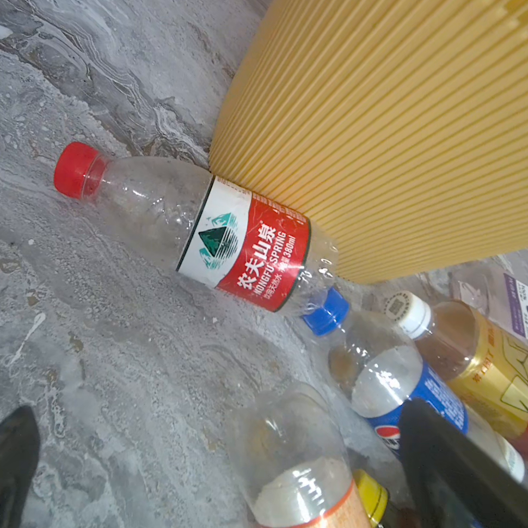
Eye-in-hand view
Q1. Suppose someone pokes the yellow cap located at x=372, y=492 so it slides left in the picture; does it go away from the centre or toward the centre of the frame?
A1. Toward the centre.

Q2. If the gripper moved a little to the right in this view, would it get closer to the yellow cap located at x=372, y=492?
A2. Yes.

